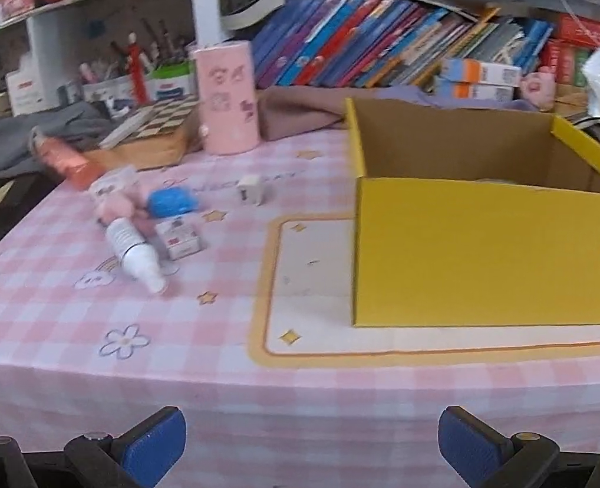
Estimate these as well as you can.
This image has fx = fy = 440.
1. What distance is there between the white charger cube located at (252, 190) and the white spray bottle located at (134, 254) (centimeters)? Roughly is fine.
15
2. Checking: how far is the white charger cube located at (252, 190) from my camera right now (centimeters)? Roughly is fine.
46
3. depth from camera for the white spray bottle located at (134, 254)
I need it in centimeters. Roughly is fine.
35
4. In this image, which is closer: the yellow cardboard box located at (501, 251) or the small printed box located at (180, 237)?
yellow cardboard box
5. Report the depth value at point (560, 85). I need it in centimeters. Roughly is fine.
73
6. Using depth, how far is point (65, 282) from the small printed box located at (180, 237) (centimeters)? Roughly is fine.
12
